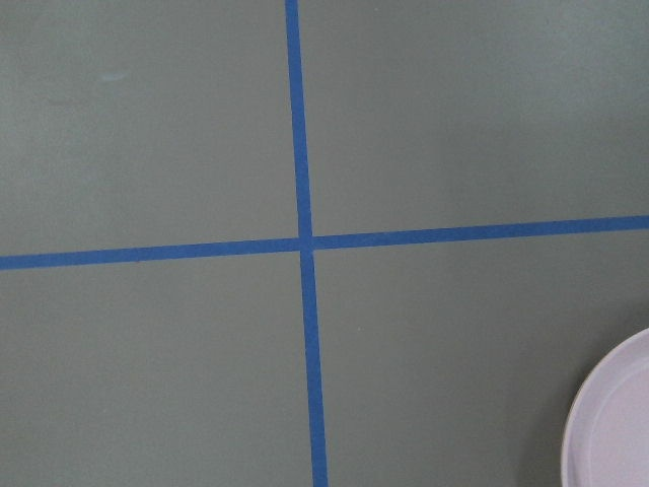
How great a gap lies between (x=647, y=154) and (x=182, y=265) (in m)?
0.352

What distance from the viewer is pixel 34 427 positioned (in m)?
0.322

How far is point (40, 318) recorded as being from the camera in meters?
0.334

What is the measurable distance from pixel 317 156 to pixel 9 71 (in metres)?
0.250

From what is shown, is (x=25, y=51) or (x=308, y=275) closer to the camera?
(x=308, y=275)

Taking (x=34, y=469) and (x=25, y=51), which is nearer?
(x=34, y=469)

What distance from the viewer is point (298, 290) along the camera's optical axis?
33.5 cm

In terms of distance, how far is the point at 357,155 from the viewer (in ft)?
1.151

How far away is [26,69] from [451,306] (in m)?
0.370

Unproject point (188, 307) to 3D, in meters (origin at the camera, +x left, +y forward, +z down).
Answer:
(0.097, 0.334, 0.044)

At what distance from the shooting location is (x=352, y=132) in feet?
1.161

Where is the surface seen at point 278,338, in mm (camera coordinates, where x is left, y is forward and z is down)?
(32, 330, 65)

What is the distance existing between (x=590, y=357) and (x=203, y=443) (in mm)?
272

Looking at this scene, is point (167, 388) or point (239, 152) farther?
point (239, 152)

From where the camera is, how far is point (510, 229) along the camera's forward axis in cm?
34.0

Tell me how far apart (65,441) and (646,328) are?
16.10 inches

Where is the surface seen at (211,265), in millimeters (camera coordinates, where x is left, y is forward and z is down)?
(81, 339, 14)

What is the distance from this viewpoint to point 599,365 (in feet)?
0.982

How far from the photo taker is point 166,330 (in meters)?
0.331

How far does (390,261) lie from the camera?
0.338 meters

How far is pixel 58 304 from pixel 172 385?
101 mm
